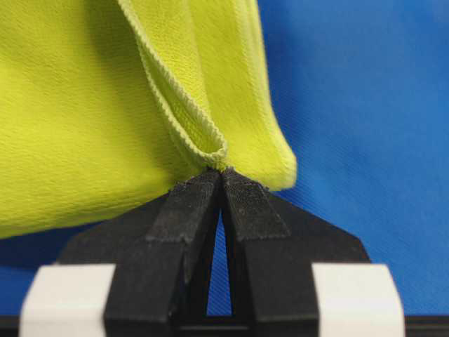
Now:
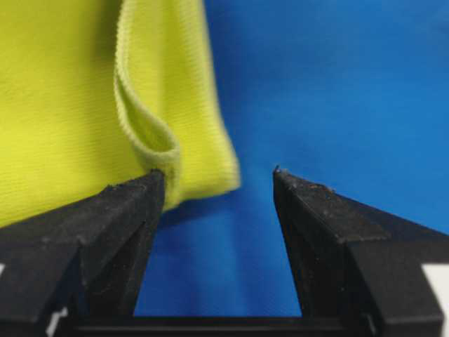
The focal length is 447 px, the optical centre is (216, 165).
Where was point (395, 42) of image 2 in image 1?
out of view
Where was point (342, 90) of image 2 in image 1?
[397, 87]
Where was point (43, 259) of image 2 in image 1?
on the gripper
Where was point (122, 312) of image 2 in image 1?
on the gripper
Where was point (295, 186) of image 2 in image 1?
on the gripper
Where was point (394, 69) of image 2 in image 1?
out of view
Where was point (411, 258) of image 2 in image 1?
on the gripper
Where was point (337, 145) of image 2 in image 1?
[390, 143]
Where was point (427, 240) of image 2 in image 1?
on the gripper
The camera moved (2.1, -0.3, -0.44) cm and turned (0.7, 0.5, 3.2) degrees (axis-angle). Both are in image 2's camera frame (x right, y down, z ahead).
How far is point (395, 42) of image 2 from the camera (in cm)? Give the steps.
In image 1: out of view, so can't triangulate
Depth by eye ≈ 22.9 cm
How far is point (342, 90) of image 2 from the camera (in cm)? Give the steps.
In image 1: (397, 87)
Lens distortion: small
Without the rotation = (397, 87) rotated by (-0.7, -0.5, -3.2) degrees = (388, 83)
Disparity in x = 388 - 342 = 46 px
Pixels from centre = 388 - 216 = 172 px
Depth = (focal length · move right - pixels from centre · move ahead) / disparity = (447 · 2.1 - 172 · (-0.44)) / 46 = (938.7 - (-75.68)) / 46 = 1014.38 / 46 = 22.1 cm
